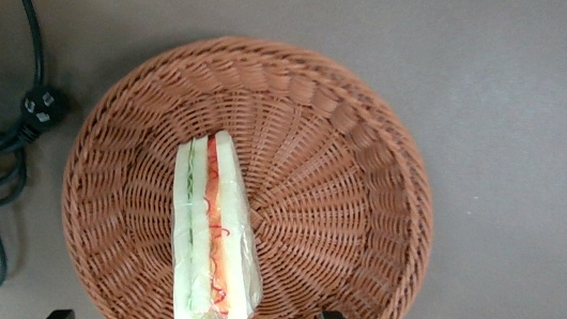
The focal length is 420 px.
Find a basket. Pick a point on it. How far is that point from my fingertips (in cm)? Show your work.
Where the fingertips would meet: at (201, 317), depth ≈ 16.3 cm
Basket: at (334, 173), depth ≈ 34.8 cm
Forward = object depth - fingertip depth = 34.8 - 16.3 = 18.5 cm
Right of the fingertips ≈ 9.8 cm
Down from the fingertips ≈ -6.1 cm
Distance = sqrt(forward^2 + right^2 + down^2) = sqrt(18.5^2 + 9.8^2 + (-6.1)^2) = 21.8 cm
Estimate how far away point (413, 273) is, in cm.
31.4
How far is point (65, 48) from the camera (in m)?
0.360
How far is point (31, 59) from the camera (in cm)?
36.8
